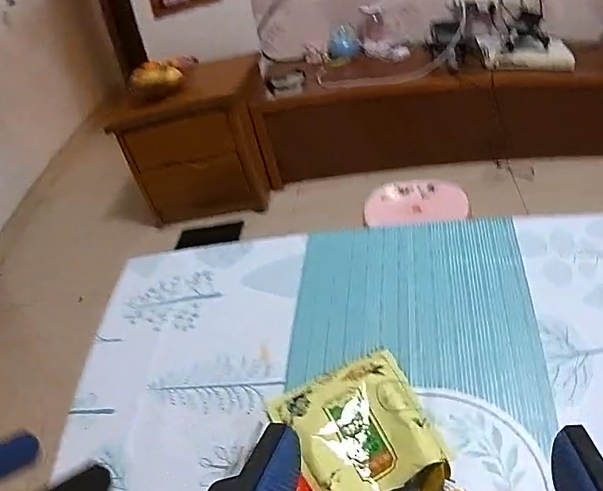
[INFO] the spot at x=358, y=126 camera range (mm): 1673
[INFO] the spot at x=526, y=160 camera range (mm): 1672
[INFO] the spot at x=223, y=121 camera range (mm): 1573
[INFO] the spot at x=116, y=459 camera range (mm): 414
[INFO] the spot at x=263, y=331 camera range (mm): 484
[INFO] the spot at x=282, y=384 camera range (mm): 432
